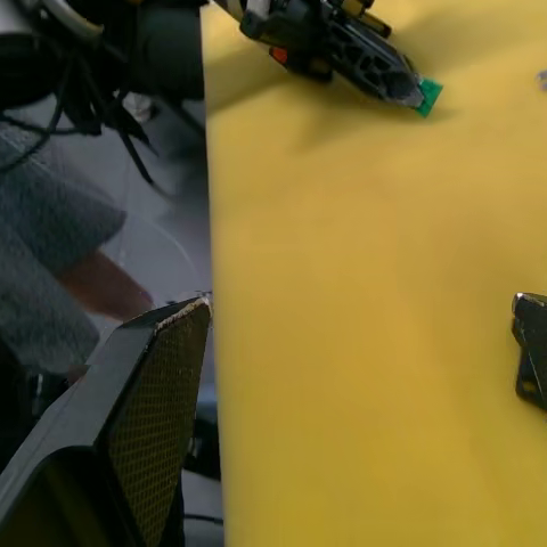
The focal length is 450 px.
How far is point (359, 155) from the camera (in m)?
0.246
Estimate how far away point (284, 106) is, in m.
0.288
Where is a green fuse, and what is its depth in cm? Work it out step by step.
Pixel: (431, 90)
Edges: (418, 111), (433, 81)
Size in the image = √((433 - 418)² + (111 - 81)²) = 34 px
Physical size ≈ 1.9 cm
Depth = focal length × physical size / size in the image = 450 × 1.9 / 34 = 25.1 cm
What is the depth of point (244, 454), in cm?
17.3
